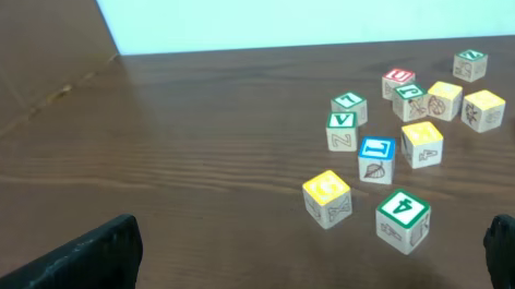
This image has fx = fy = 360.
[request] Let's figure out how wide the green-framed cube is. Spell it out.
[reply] Forty-three millimetres.
